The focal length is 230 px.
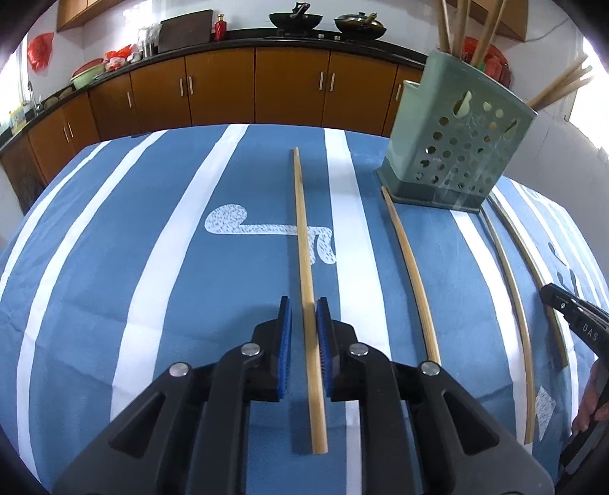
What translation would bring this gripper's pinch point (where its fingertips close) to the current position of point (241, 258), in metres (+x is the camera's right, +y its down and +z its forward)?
(-0.041, -0.028, 0.022)

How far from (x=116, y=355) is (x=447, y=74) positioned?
0.928 feet

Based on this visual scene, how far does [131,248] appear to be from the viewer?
14.7 centimetres

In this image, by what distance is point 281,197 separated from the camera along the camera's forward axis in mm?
195

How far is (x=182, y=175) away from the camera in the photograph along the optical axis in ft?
0.680

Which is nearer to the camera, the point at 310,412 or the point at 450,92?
the point at 310,412

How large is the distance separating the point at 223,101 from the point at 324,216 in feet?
4.125

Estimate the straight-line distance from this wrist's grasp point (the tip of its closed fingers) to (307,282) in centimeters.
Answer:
1.8

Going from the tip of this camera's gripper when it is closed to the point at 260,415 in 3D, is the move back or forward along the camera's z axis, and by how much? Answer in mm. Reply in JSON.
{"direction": "back", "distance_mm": 38}

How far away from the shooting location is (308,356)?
113 mm

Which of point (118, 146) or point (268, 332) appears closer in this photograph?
point (268, 332)

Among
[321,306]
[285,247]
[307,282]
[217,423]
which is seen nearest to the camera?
[217,423]

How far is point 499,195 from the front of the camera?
0.869ft

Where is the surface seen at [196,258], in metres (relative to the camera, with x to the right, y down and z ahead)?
(-0.073, 0.007, 0.149)

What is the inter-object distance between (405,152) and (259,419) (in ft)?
0.711

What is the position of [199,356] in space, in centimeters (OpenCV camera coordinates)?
(-5.7, 5.8, 10.8)

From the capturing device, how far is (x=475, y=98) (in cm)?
11.4

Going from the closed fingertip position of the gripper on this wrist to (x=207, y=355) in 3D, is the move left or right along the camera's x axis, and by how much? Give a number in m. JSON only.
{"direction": "left", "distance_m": 0.052}

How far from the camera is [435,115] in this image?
13.6 centimetres

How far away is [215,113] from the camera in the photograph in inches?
43.41

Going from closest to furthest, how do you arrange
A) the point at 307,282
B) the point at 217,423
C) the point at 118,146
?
the point at 217,423 < the point at 307,282 < the point at 118,146

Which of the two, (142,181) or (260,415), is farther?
(142,181)

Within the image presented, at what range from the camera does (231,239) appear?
0.530ft

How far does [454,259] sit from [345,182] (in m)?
0.124

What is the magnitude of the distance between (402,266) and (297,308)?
8.3 cm

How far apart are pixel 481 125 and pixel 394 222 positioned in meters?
0.122

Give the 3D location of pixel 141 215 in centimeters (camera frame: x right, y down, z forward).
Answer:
(-14.3, -2.9, 17.0)
